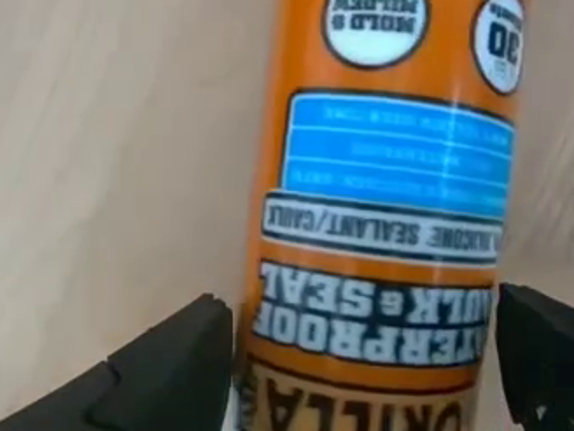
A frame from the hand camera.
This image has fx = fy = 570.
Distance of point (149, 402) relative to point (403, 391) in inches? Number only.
1.6

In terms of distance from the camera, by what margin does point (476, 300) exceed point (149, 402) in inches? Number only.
1.1

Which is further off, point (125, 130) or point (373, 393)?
point (125, 130)

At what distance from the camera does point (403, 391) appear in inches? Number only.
3.5

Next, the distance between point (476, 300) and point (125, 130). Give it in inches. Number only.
3.9

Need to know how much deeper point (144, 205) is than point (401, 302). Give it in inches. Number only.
2.4

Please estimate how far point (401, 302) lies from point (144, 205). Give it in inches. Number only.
3.3

